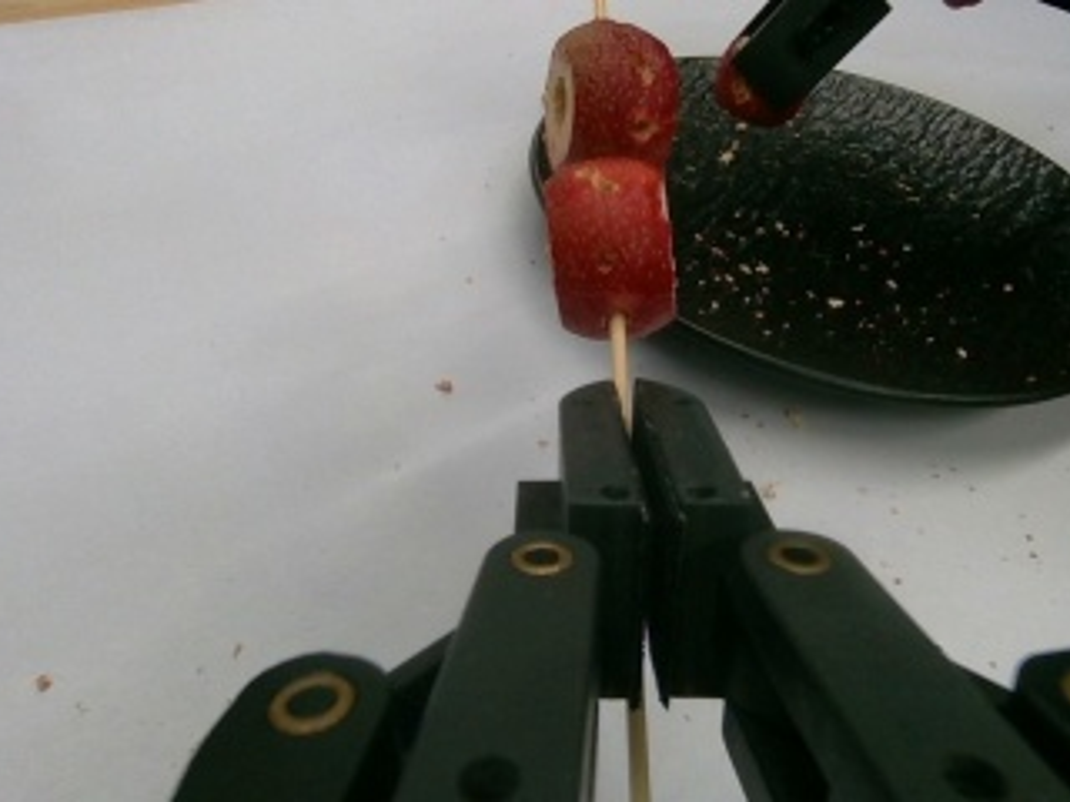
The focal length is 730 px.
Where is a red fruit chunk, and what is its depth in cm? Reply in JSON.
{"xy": [603, 195], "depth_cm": 10.2}
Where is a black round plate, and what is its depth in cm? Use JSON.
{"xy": [904, 262], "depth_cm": 24.7}
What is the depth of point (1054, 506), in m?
0.189
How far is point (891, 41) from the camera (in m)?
0.425
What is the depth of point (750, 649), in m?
0.071
